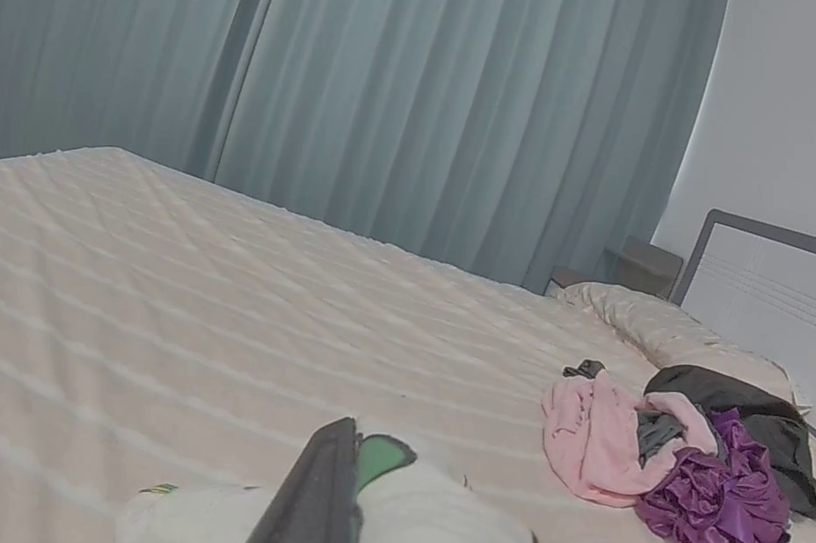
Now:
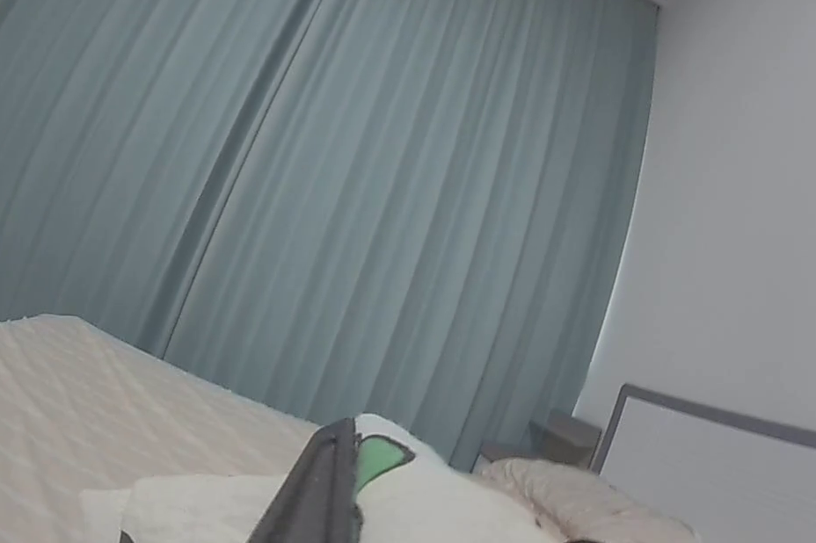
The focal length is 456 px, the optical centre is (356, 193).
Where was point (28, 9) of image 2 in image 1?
out of view
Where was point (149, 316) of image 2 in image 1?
[196, 140]
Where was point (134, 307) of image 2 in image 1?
[178, 133]
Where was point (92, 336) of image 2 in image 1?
[133, 162]
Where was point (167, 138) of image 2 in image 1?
out of view
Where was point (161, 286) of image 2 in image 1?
[206, 111]
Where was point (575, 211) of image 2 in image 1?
[659, 18]
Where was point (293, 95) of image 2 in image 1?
out of view
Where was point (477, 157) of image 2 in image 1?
out of view
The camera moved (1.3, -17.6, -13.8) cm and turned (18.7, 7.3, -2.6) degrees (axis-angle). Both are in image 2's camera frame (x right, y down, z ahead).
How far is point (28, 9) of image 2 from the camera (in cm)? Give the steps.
In image 1: out of view, so can't triangulate
Estimated depth ≈ 185.1 cm
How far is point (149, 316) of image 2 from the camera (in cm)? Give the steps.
In image 1: (196, 140)
Lens distortion: too large to triangulate
Estimated depth ≈ 164.7 cm
